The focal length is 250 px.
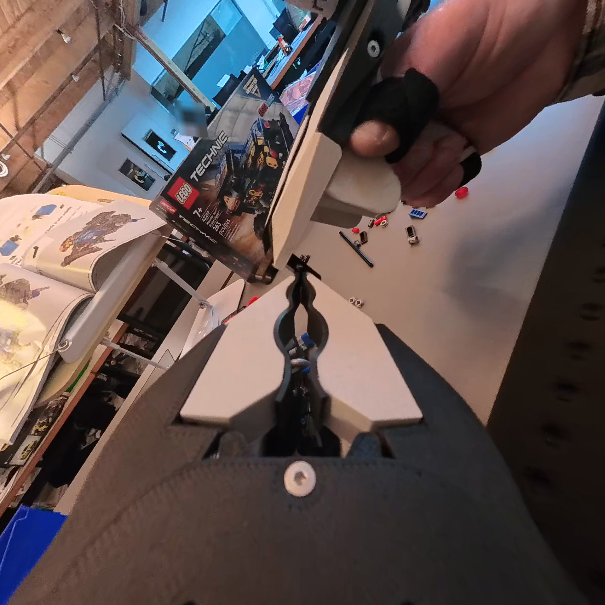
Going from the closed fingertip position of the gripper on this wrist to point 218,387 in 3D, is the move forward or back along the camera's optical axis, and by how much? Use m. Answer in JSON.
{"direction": "back", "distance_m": 0.080}

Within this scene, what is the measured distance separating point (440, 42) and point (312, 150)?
0.073 metres

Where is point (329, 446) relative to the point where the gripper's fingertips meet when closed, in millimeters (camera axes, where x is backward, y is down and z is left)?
(-45, 127, -20)

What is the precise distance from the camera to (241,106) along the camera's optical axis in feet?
1.222

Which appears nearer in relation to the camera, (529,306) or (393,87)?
(393,87)

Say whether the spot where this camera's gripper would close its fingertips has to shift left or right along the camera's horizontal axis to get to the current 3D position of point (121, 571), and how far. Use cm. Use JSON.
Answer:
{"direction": "left", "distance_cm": 2.8}

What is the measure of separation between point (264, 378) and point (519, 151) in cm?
29.6

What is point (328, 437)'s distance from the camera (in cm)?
20.1

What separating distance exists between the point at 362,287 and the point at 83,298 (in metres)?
0.340

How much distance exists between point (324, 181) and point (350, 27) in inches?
2.87

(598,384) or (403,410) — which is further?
(598,384)

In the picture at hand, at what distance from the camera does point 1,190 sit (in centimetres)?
480.3

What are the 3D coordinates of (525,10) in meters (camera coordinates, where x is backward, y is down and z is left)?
(-0.111, -0.128, -0.097)

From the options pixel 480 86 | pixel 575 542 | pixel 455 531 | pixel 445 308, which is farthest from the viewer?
pixel 445 308

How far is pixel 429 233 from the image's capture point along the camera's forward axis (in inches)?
9.68

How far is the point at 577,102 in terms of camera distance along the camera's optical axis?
0.211 metres

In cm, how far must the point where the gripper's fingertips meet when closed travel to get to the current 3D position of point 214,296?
44.4

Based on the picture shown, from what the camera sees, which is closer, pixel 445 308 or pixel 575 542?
pixel 575 542

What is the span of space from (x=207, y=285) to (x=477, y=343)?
0.589 metres

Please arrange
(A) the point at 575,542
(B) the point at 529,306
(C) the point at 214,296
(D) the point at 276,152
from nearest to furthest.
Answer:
(A) the point at 575,542 → (B) the point at 529,306 → (D) the point at 276,152 → (C) the point at 214,296

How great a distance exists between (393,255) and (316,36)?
2738 millimetres

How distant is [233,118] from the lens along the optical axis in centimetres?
36.6

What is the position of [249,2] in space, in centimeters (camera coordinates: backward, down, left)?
(-492.6, -582.4, 102.4)

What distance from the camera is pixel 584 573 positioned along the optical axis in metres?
0.093

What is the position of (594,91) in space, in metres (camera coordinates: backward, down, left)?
(-0.148, -0.123, -0.170)

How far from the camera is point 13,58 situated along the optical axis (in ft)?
11.514

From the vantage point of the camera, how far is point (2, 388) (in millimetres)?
284
